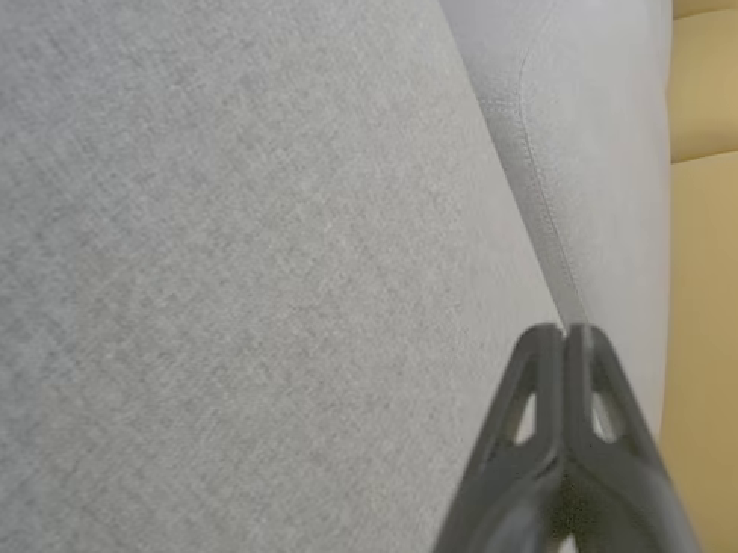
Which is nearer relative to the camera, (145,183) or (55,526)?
(55,526)

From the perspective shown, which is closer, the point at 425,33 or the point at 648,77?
the point at 425,33

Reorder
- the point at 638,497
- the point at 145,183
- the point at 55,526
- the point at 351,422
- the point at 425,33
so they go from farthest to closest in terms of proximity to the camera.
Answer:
1. the point at 425,33
2. the point at 351,422
3. the point at 145,183
4. the point at 55,526
5. the point at 638,497

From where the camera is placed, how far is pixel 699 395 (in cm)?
100.4

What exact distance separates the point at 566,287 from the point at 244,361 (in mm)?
539

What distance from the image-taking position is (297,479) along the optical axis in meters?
0.21

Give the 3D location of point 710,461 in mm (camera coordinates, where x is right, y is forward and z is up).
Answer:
(442, 900, -246)

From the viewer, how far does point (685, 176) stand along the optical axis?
1.58 meters

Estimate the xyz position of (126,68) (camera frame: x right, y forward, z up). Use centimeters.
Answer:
(-5.3, 18.6, 4.7)

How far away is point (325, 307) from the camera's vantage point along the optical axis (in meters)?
0.23

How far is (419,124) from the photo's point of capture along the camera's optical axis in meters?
0.32

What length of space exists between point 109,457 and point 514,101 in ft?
1.80

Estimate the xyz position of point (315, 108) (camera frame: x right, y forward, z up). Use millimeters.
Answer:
(-16, 248, 54)

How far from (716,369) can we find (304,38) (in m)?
0.97

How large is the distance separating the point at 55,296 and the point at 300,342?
0.07 metres

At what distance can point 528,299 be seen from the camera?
0.41 metres

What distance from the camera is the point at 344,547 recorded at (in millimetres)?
219

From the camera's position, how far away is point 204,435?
7.29 inches

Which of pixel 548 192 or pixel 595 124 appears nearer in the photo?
pixel 548 192

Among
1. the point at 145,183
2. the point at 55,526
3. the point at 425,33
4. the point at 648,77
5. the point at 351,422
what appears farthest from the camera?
the point at 648,77

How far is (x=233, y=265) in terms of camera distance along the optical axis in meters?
0.20

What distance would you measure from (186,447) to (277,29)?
5.10 inches

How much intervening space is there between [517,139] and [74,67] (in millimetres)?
507
